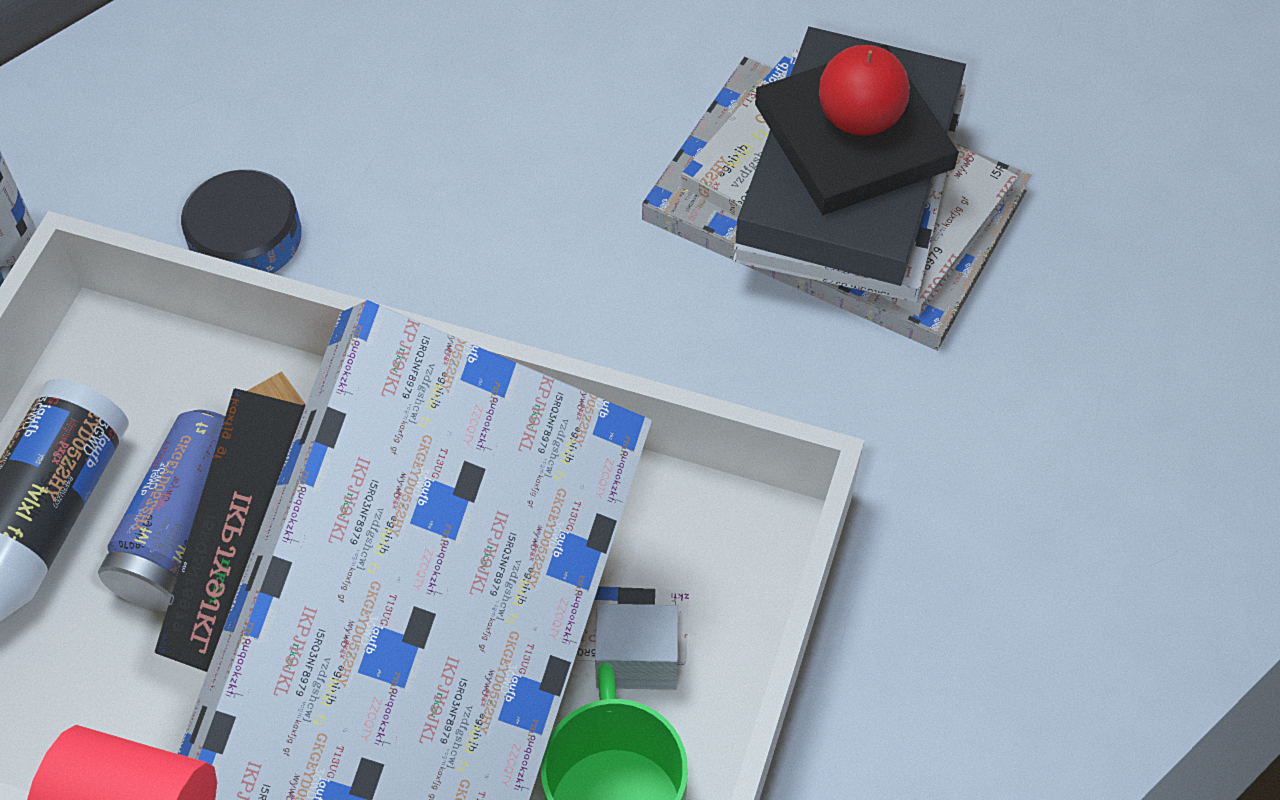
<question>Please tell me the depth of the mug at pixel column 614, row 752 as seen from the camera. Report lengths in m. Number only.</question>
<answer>1.14</answer>
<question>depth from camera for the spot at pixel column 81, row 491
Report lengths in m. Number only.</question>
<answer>1.20</answer>
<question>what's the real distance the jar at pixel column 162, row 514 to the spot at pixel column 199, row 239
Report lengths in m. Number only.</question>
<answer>0.24</answer>
